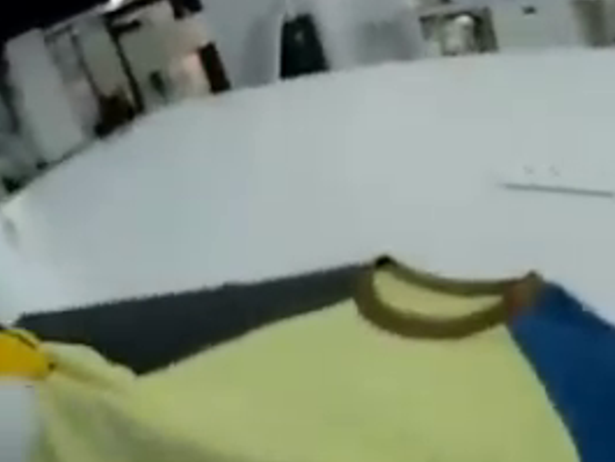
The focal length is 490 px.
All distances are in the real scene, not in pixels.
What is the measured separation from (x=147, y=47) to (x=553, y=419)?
6.662 m

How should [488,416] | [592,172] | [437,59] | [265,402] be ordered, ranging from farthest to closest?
[437,59], [592,172], [265,402], [488,416]

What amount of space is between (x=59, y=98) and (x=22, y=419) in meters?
6.374

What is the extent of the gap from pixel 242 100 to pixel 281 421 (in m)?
1.193

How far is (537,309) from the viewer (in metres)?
0.277

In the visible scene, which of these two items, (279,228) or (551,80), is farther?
(551,80)

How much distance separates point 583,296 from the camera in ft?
0.917

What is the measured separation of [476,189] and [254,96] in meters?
1.004

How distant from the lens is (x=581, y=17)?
192.4 centimetres

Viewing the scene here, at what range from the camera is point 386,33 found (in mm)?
3004

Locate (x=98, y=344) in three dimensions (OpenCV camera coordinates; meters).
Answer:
(-0.201, 0.104, 0.433)

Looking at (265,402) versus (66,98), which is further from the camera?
(66,98)

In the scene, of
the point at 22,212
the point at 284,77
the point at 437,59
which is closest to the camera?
the point at 437,59

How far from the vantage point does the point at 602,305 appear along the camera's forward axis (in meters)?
0.266

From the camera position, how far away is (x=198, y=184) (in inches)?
30.22

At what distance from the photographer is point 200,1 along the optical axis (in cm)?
324.2

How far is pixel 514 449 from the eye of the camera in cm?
20.3

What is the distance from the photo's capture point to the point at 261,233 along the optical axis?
20.63 inches

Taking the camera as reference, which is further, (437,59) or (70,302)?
(437,59)

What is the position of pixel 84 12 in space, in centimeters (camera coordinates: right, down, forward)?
(-300.7, -295.4, 567.2)

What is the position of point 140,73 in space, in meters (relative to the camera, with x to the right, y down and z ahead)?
(-2.240, -2.123, 6.095)

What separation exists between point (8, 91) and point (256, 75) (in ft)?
16.976

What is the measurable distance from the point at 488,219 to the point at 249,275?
0.719ft
